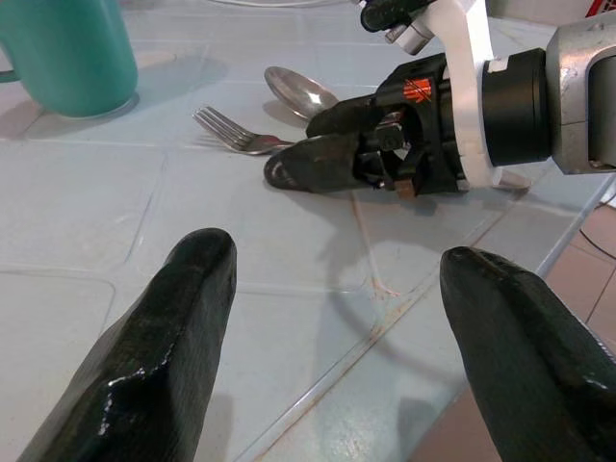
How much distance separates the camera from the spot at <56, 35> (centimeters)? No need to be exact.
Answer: Roughly 24 centimeters
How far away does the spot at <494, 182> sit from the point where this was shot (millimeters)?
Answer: Roughly 173 millimeters
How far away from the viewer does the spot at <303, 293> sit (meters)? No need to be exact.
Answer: Roughly 0.16 meters
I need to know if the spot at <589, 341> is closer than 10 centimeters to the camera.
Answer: Yes
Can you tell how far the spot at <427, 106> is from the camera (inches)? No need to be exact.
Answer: Roughly 6 inches
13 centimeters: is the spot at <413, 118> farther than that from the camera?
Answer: Yes
